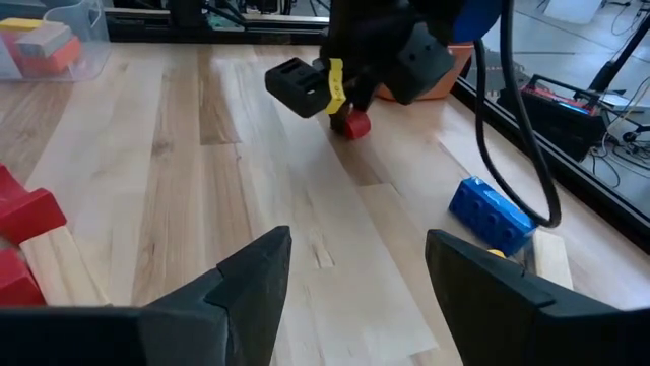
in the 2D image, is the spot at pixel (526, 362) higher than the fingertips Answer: No.
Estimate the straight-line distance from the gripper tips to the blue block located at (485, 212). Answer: 19.5 cm.
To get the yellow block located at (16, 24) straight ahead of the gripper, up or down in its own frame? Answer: Up.
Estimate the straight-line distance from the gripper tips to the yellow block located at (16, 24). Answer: 44.4 cm.
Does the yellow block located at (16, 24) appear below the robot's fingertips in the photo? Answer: No.
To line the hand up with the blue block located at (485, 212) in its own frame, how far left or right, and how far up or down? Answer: 11.5 cm right; 5.8 cm down.
